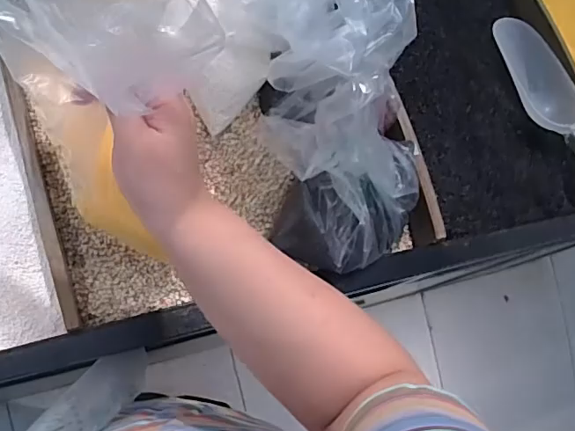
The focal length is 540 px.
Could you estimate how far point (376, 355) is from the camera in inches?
14.41

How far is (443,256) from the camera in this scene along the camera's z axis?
2.035 feet

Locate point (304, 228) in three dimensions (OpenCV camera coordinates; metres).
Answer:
(0.017, 0.013, 0.538)

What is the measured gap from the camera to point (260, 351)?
1.206 ft

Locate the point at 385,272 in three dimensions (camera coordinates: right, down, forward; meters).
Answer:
(0.110, 0.058, 0.595)

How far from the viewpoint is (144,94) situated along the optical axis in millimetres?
331

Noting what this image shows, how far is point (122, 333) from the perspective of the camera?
0.509 m

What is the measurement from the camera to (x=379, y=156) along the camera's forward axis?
519mm

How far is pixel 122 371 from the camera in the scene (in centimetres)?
50.6

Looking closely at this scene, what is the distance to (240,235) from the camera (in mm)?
358

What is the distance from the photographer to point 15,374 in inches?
18.14
